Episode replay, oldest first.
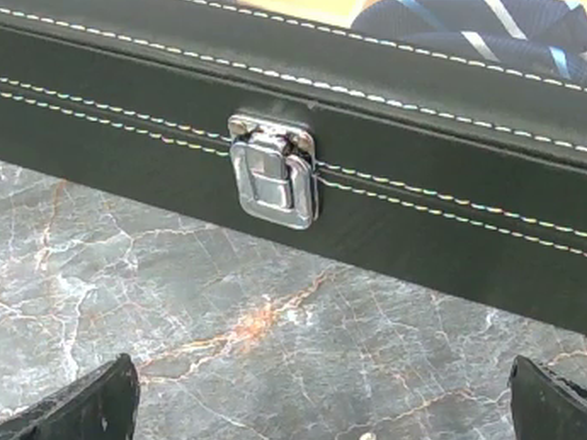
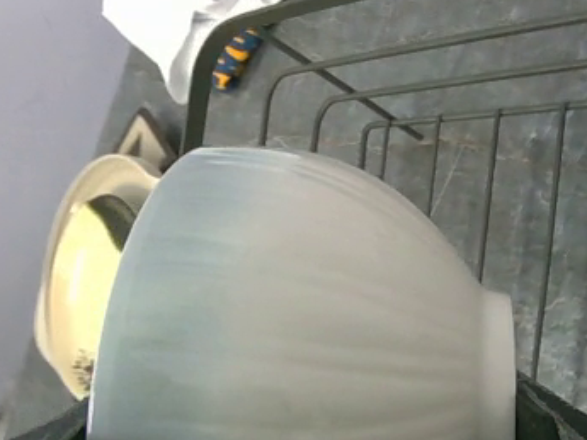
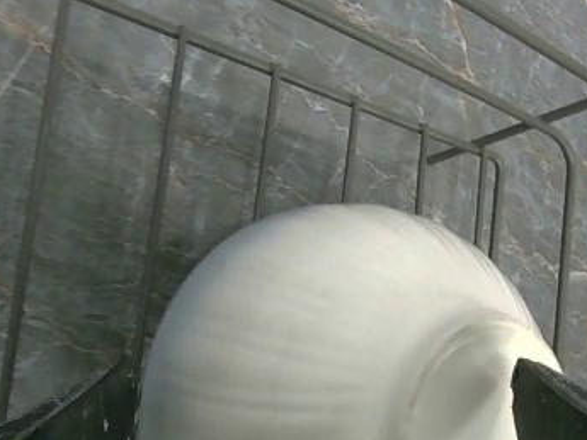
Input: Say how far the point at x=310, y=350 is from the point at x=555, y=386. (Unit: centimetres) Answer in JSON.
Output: {"answer_cm": 5.0}
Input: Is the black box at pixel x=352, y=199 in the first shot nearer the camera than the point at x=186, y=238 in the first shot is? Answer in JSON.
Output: {"answer": true}
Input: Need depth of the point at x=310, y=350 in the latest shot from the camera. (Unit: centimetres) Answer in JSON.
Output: {"answer_cm": 14.0}
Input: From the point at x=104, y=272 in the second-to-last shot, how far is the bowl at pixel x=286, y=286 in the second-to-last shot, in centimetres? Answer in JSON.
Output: {"answer_cm": 43.1}
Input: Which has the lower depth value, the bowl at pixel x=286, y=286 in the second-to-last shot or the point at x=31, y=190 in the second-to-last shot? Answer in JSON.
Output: {"answer": "bowl at pixel x=286, y=286 in the second-to-last shot"}
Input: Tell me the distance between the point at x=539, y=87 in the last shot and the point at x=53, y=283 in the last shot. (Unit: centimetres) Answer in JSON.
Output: {"answer_cm": 23.4}
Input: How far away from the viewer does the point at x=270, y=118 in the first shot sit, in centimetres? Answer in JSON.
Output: {"answer_cm": 19.4}
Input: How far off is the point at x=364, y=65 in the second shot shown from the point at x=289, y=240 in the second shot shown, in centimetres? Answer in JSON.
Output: {"answer_cm": 29.6}
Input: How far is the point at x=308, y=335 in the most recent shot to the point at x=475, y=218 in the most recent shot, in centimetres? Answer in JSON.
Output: {"answer_cm": 15.7}
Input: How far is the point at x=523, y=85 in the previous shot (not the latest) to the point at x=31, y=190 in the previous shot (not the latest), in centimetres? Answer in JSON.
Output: {"answer_cm": 50.9}
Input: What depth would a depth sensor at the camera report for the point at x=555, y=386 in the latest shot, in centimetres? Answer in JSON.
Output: {"answer_cm": 11.9}
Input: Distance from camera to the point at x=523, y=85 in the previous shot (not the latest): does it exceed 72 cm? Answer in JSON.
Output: {"answer": false}
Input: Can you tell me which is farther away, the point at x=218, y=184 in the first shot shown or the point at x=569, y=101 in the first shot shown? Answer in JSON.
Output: {"answer": "point at x=218, y=184 in the first shot shown"}
